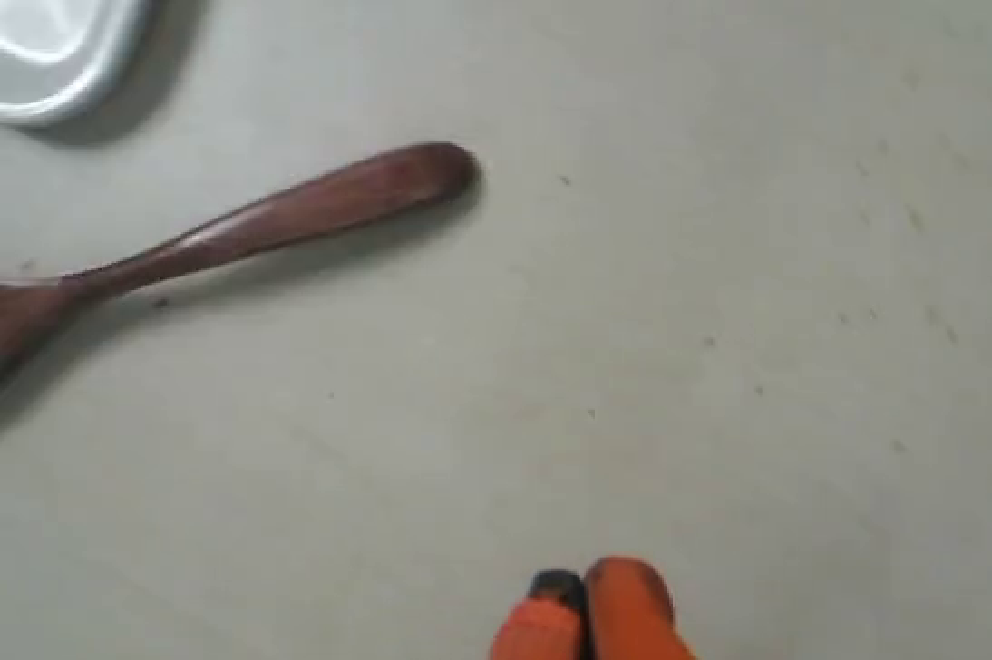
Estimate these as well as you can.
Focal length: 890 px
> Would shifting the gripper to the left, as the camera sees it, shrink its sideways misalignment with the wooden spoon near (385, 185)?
Yes
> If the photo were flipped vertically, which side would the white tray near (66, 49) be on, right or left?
Left
